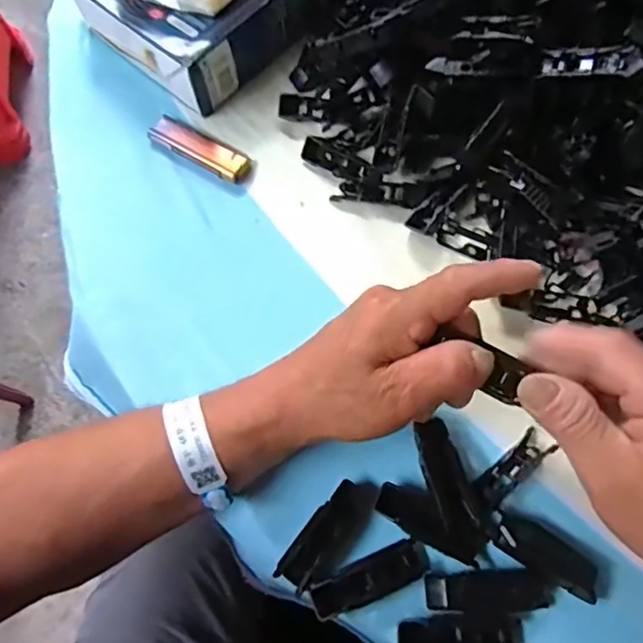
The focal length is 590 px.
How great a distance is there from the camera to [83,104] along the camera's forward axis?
18.25 inches

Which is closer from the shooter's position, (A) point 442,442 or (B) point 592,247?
(A) point 442,442

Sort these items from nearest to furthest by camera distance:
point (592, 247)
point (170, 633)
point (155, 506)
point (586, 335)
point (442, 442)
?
point (586, 335)
point (155, 506)
point (442, 442)
point (592, 247)
point (170, 633)

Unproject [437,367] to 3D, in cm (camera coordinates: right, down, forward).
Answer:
(5.7, 2.2, 28.7)

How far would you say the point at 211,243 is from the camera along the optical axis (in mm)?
425

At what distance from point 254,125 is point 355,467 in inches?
10.64

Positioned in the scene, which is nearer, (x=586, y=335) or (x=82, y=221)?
(x=586, y=335)

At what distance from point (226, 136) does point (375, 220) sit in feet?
0.447

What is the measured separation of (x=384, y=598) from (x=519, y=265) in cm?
19.9

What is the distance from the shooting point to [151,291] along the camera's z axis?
0.411 meters

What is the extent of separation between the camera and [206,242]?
16.74 inches

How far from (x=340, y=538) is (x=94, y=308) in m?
0.227

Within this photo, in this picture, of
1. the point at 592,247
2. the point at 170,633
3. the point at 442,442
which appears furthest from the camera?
the point at 170,633

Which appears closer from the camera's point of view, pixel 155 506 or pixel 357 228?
pixel 155 506

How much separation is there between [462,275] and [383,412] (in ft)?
0.260

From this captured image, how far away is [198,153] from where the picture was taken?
0.442 metres

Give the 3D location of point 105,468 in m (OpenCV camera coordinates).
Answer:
(-0.115, 0.078, 0.312)

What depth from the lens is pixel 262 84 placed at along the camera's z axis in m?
0.470

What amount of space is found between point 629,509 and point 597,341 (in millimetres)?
77

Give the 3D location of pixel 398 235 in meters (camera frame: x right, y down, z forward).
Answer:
(0.055, -0.061, 0.416)

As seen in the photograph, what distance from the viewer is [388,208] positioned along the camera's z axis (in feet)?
1.386

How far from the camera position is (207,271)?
418 millimetres

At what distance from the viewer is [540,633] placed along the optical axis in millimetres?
331
